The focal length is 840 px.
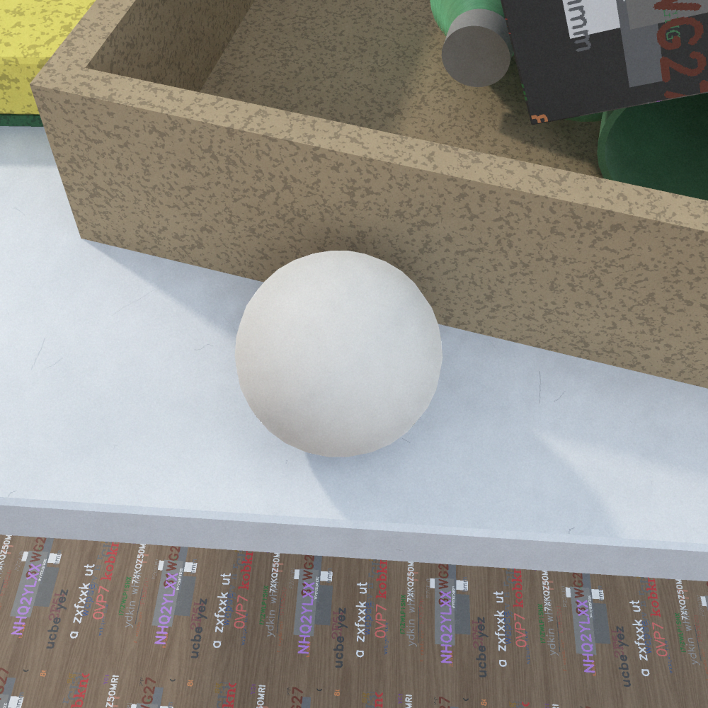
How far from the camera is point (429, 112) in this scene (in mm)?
388

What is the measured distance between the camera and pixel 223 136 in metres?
0.273

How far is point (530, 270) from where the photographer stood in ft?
0.935

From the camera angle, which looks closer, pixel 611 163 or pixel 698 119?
pixel 611 163

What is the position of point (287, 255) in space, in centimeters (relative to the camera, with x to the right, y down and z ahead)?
(-2.5, -3.7, 31.3)

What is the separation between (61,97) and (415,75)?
0.184 meters

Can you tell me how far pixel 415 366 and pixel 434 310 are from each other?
0.238 feet

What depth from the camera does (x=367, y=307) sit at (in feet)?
0.793

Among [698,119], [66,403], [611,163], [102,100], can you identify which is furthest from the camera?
[698,119]

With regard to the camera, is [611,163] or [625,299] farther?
[611,163]

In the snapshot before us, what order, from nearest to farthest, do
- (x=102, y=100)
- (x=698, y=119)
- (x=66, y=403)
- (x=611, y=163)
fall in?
(x=102, y=100), (x=66, y=403), (x=611, y=163), (x=698, y=119)

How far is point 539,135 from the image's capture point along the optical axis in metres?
0.382

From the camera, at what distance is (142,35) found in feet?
1.048

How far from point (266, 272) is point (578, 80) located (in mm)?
133

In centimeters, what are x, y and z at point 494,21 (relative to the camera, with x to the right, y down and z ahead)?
(6.0, -14.1, 35.4)

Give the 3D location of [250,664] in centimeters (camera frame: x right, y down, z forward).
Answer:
(-11.2, 33.6, 90.5)

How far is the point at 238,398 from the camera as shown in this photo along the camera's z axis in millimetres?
299

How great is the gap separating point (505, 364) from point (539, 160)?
11.2cm

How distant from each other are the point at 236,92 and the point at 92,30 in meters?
0.103

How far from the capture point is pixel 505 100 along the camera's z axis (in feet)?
1.296

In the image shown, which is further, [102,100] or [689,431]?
[689,431]

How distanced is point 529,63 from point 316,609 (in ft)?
2.557

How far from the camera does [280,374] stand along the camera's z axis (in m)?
0.243
